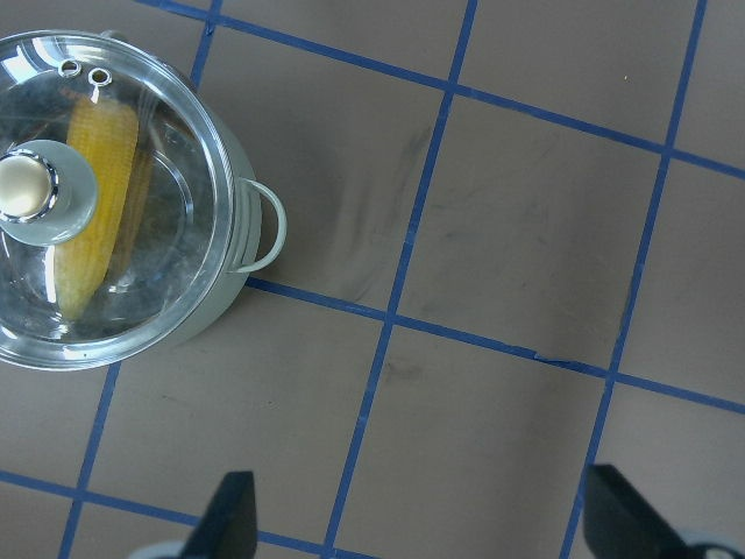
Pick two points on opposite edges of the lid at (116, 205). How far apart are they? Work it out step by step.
Physical size ~ 23.0 cm
Opposite edges: (116, 40), (116, 360)
Apparent size = 360 - 40 = 320 px
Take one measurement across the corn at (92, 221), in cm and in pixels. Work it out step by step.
Physical size ~ 17.3 cm
Opposite edges: (82, 311), (106, 97)
Apparent size = sqrt((106 - 82)**2 + (311 - 97)**2) = 215 px
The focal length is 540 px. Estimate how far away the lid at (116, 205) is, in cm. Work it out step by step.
Distance from the camera = focal length * physical size / apparent size = 540 * 23.0 / 320 = 38.8 cm
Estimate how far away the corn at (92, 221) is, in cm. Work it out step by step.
Distance from the camera = focal length * physical size / apparent size = 540 * 17.3 / 215 = 43.5 cm
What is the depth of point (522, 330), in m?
0.543
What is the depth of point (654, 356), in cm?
55.4
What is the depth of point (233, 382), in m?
0.522
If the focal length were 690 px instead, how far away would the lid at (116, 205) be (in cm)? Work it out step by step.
Distance from the camera = focal length * physical size / apparent size = 690 * 23.0 / 320 = 49.6 cm
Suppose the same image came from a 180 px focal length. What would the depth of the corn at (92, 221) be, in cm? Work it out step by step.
Distance from the camera = focal length * physical size / apparent size = 180 * 17.3 / 215 = 14.5 cm
